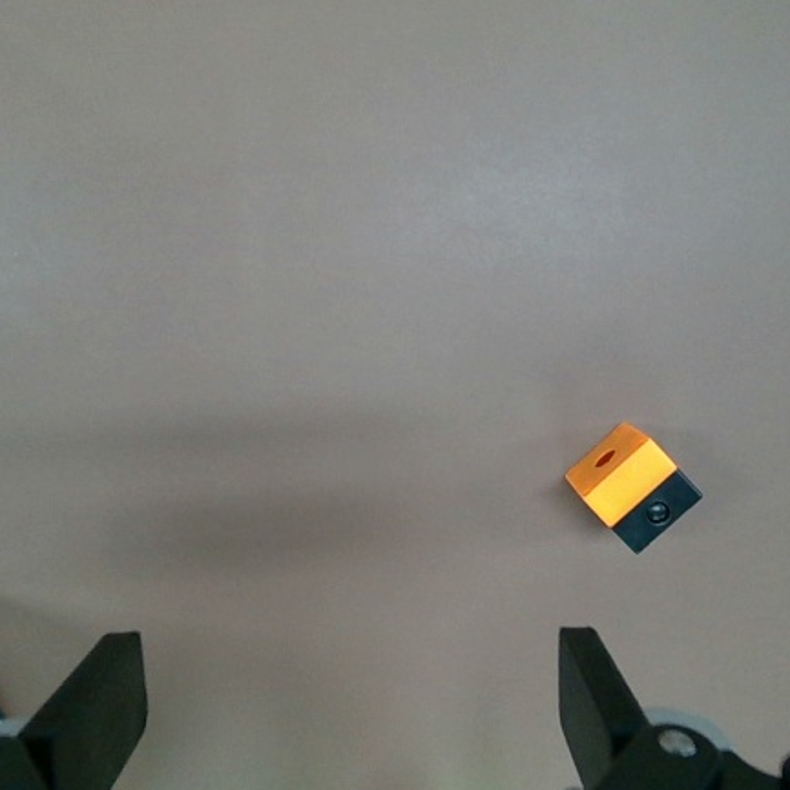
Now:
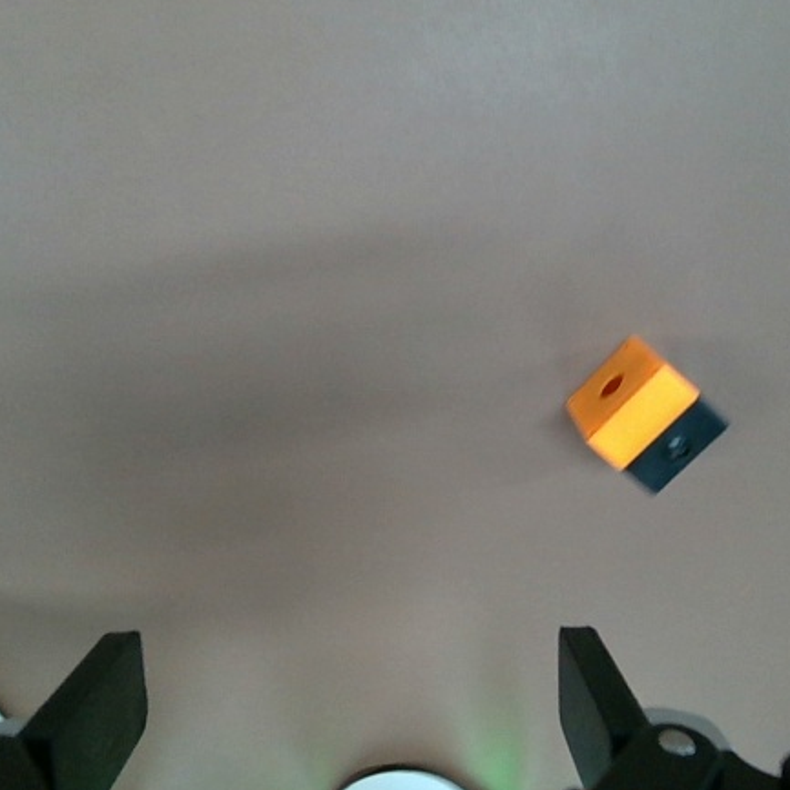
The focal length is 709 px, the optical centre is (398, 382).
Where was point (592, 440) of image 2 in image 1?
[586, 498]
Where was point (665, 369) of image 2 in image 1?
[649, 443]
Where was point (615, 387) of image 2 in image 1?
[608, 459]
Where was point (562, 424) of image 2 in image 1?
[561, 492]
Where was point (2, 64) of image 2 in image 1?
[142, 152]
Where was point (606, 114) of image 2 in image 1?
[611, 239]
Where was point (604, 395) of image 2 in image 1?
[598, 465]
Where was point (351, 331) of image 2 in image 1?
[388, 393]
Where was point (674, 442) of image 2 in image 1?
[655, 507]
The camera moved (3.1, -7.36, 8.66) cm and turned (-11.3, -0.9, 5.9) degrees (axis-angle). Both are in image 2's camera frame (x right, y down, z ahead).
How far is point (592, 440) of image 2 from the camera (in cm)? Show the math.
Match in image 1: (586, 498)
Lens distortion: small
With the camera's turn undone = (586, 498) rotated by (11.3, 0.9, -5.9) degrees = (600, 337)
Parallax in y = 337 - 440 = -103 px
Pixels from centre = 337 - 382 = -45 px
Depth = (focal length * move down - pixels from centre * move ahead) / parallax = (709 * (-7.36) - (-45) * 8.66) / (-103) = (-5218.24 - (-389.7)) / (-103) = -4828.54 / (-103) = 46.9 cm
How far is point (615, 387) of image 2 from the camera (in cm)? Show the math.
Match in image 1: (608, 459)
Lens distortion: small
With the camera's turn undone = (608, 459) rotated by (11.3, 0.9, -5.9) degrees = (620, 296)
Parallax in y = 296 - 387 = -91 px
Pixels from centre = 296 - 382 = -86 px
Depth = (focal length * move down - pixels from centre * move ahead) / parallax = (709 * (-7.36) - (-86) * 8.66) / (-91) = (-5218.24 - (-744.76)) / (-91) = -4473.48 / (-91) = 49.2 cm
